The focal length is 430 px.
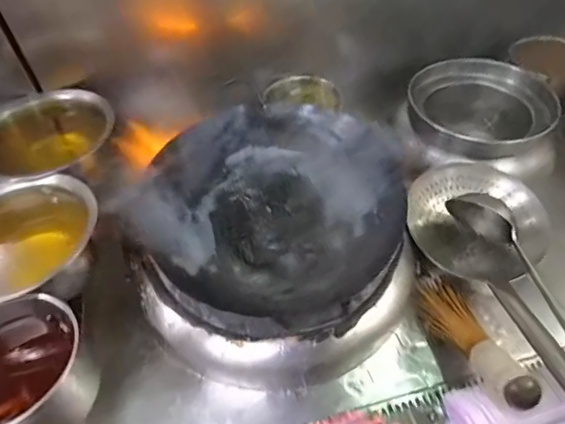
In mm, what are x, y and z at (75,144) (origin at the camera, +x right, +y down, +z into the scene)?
(-488, -160, 1015)

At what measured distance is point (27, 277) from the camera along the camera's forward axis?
0.841 metres

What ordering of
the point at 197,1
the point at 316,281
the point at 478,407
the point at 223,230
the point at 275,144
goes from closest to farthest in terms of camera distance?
the point at 478,407, the point at 316,281, the point at 223,230, the point at 275,144, the point at 197,1

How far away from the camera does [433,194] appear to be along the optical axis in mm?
861

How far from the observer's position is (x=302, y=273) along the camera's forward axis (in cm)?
72.1

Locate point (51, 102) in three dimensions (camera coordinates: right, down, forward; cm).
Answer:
(-49.7, -23.6, 92.5)

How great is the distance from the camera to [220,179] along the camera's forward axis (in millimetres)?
838

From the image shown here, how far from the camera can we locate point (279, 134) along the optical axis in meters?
0.863

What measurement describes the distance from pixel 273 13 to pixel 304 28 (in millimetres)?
98

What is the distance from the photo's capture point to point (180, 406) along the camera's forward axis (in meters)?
0.704

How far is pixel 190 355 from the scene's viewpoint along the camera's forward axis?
71.5cm

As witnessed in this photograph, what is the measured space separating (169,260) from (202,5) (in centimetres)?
73.2

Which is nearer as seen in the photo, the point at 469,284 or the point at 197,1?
the point at 469,284

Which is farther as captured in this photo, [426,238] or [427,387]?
[426,238]

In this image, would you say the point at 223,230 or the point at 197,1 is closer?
the point at 223,230

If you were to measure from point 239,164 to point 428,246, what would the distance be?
0.406m

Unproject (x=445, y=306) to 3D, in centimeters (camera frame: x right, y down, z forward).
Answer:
(27.9, 16.1, 74.3)

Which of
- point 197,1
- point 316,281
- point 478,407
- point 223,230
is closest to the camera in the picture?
point 478,407

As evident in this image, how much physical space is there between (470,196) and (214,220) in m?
0.469

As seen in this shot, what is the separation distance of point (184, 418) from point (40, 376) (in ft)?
0.742

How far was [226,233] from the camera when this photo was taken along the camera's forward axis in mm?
779

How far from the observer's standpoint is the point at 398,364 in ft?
2.457

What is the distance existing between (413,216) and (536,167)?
1.232 feet
